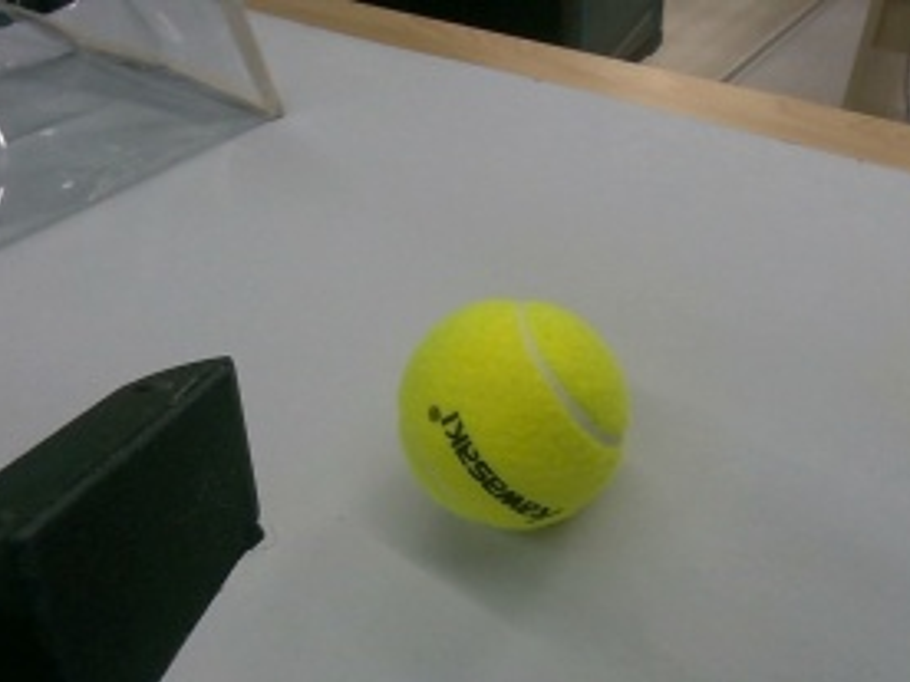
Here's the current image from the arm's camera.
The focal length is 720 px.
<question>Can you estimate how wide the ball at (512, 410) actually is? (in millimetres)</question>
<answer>61 mm</answer>
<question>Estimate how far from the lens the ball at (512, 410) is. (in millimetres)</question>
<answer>180 mm</answer>
